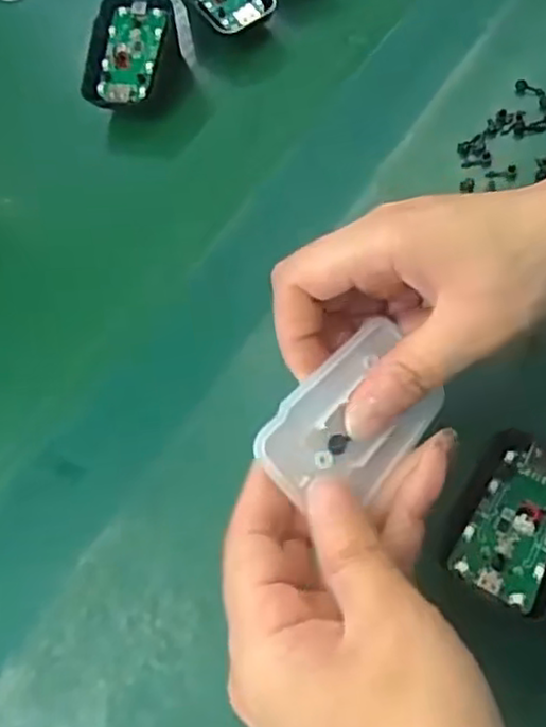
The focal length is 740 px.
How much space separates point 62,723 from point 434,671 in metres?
0.164

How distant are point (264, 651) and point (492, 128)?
0.293m

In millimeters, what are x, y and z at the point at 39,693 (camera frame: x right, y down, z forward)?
(-79, 114, 314)

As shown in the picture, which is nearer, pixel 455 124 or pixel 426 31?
pixel 455 124

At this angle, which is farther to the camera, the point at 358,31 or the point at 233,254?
the point at 358,31

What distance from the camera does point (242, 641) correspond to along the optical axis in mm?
221

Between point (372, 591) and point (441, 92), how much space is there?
30.2cm

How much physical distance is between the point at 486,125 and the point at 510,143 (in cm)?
1.9

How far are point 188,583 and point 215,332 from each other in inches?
4.30

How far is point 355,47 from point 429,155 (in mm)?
105

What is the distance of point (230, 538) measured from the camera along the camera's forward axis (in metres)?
0.246

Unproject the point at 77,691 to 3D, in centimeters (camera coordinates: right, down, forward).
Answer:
(-6.6, 11.4, 31.2)

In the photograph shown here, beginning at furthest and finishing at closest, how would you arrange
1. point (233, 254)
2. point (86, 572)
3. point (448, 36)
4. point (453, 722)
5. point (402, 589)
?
point (448, 36) → point (233, 254) → point (86, 572) → point (402, 589) → point (453, 722)

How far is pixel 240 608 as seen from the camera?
0.744 ft

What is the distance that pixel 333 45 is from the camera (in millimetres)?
444

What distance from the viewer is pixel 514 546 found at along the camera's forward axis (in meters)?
0.278

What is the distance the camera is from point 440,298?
23.6 cm

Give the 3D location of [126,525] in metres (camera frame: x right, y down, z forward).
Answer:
(-0.056, 0.063, 0.341)

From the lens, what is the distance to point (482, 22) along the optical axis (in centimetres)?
43.3

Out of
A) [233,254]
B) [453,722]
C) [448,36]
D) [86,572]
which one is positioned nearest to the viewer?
[453,722]

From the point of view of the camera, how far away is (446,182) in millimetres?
378

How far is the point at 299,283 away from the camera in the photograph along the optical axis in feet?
0.817
